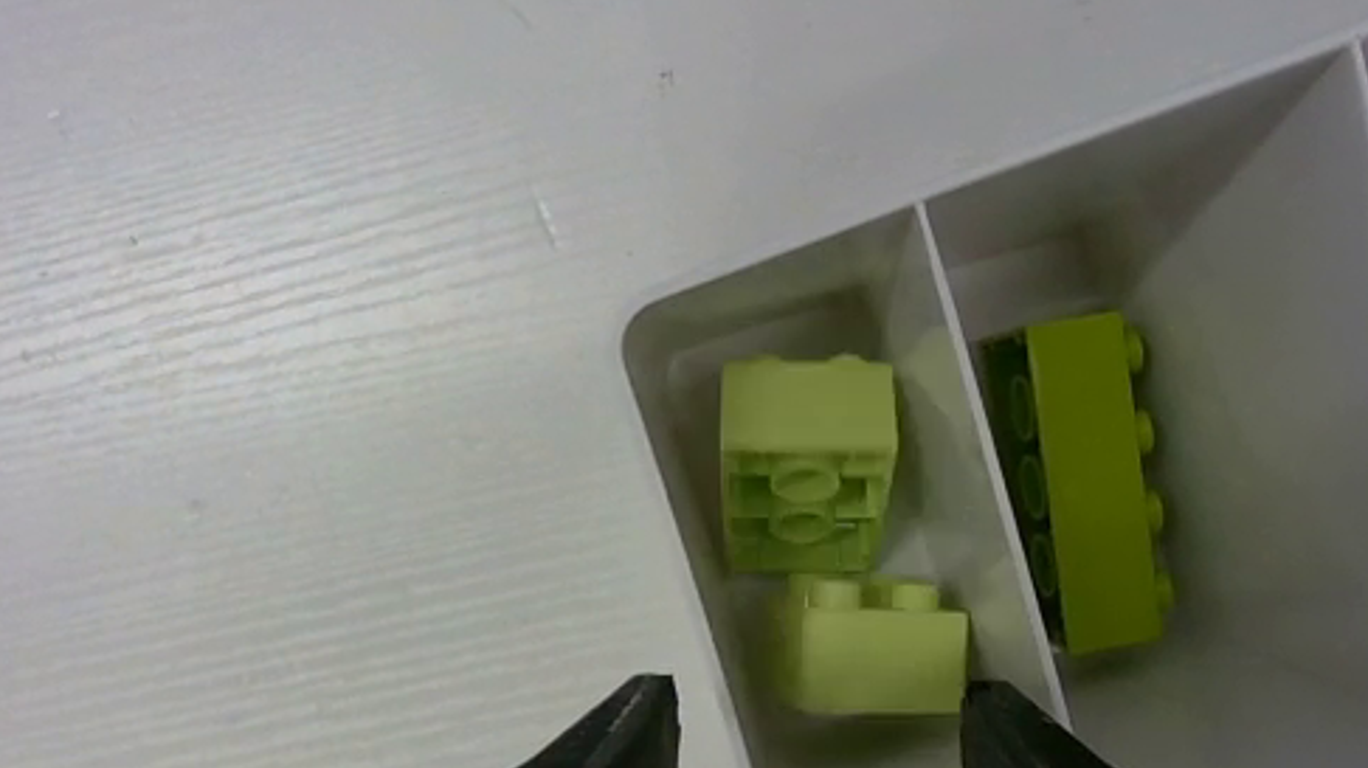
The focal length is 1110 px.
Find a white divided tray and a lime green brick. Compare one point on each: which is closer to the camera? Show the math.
White divided tray: pixel (1335, 192), depth ≈ 13.8 cm
Lime green brick: pixel (809, 426), depth ≈ 18.9 cm
Compare the depths: 13.8 < 18.9
Closer: white divided tray
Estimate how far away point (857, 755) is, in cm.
21.1
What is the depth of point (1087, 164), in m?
0.155
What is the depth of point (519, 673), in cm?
24.1
